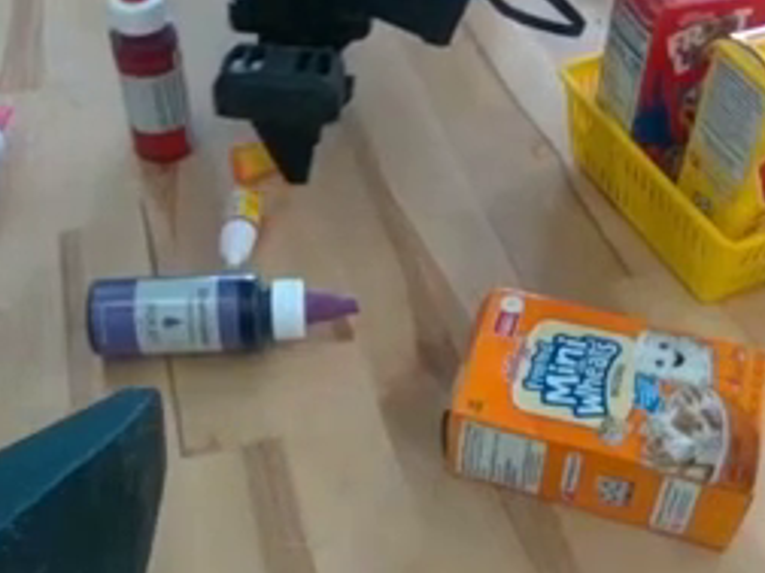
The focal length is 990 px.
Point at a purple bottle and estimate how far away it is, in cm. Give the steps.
Position in the image: (162, 316)
Opposite edges: (88, 319), (355, 305)
Size in the image = sqrt((355 - 88)^2 + (319 - 305)^2) = 267 px
Real size: about 11.8 cm
Distance from the camera = focal length * real size / size in the image = 990 * 11.8 / 267 = 43.8 cm
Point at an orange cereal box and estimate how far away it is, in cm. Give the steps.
Position in the image: (605, 413)
Opposite edges: (463, 370), (758, 456)
Size in the image = sqrt((758 - 463)^2 + (456 - 370)^2) = 307 px
Real size: about 11.9 cm
Distance from the camera = focal length * real size / size in the image = 990 * 11.9 / 307 = 38.4 cm
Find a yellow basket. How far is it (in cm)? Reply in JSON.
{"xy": [720, 265], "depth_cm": 46.2}
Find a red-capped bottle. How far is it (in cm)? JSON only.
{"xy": [141, 19], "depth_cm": 48.9}
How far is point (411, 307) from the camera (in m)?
0.484
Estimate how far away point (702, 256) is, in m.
0.469
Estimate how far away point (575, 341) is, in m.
0.416
